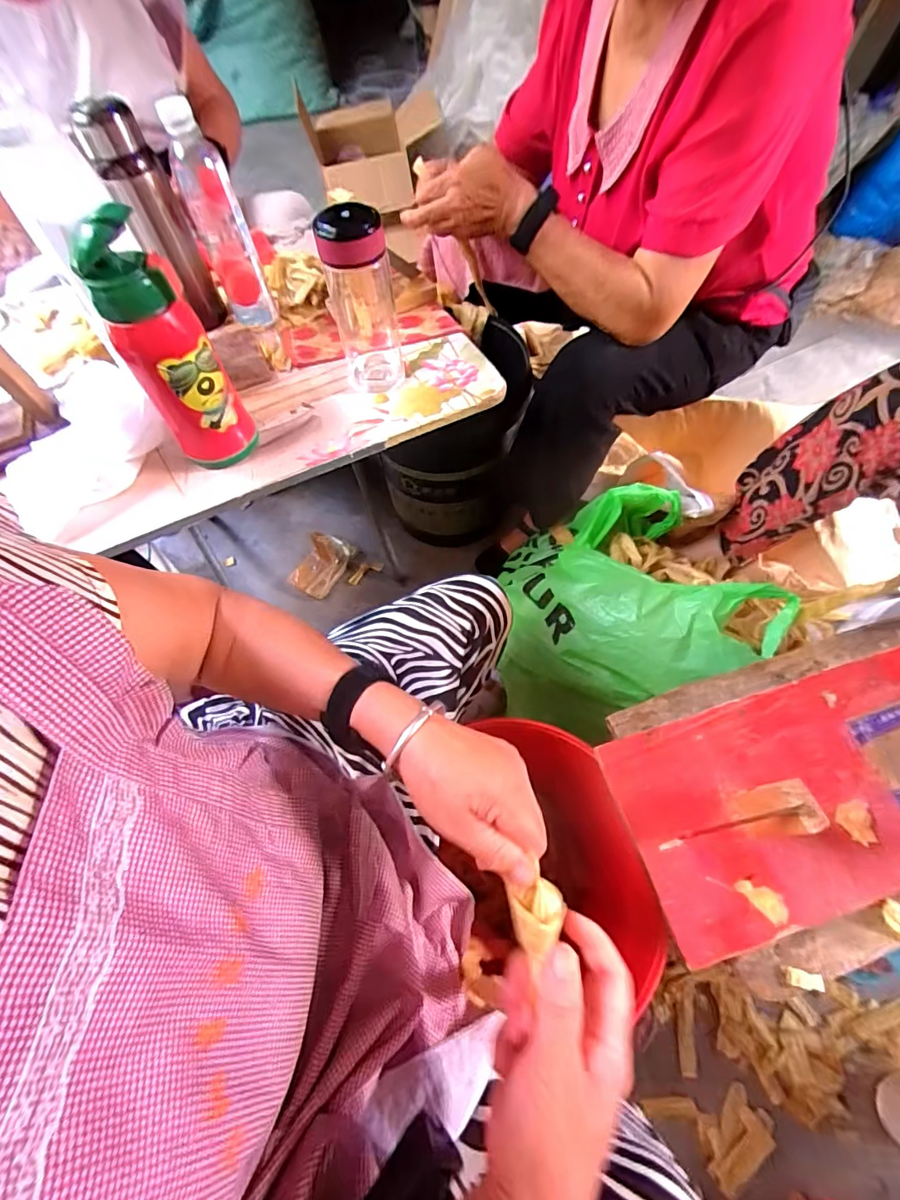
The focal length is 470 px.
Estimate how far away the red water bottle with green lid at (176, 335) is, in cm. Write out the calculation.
Opposite edges: (84, 218), (238, 462)
Actual size ≈ 28.8 cm
Apparent size = √((238 − 84)² + (462 − 218)²) = 289 px
Distance from the camera = focal length × actual size ÷ apparent size = 470 × 28.8 ÷ 289 = 46.8 cm
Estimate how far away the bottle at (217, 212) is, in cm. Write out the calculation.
Opposite edges: (169, 96), (257, 330)
Actual size ≈ 32.8 cm
Apparent size = √((257 − 169)² + (330 − 96)²) = 250 px
Distance from the camera = focal length × actual size ÷ apparent size = 470 × 32.8 ÷ 250 = 61.7 cm
